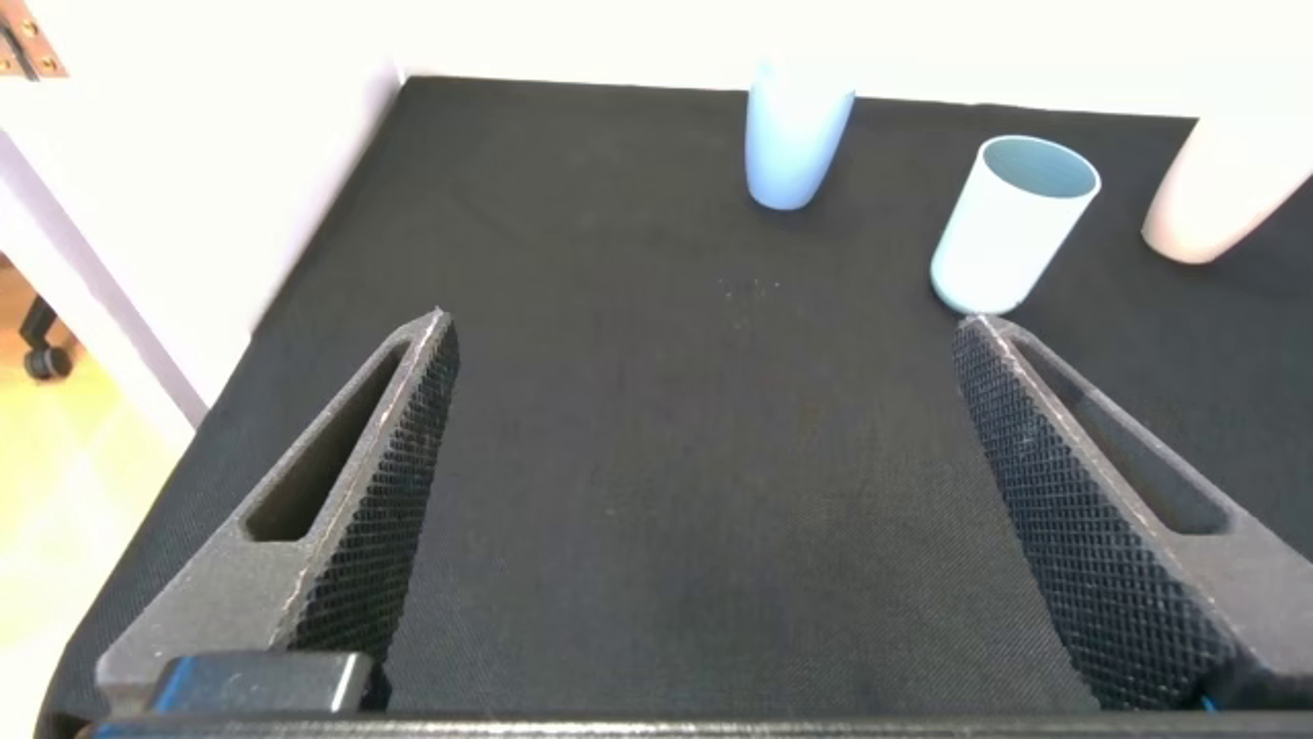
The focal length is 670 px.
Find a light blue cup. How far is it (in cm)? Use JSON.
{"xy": [797, 142], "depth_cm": 47.6}
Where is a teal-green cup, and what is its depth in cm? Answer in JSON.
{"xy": [1010, 222], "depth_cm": 38.9}
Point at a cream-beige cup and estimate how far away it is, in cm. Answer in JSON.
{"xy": [1227, 206], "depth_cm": 45.5}
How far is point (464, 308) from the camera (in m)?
0.442
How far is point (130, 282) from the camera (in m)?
0.347
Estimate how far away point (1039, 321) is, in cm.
44.8
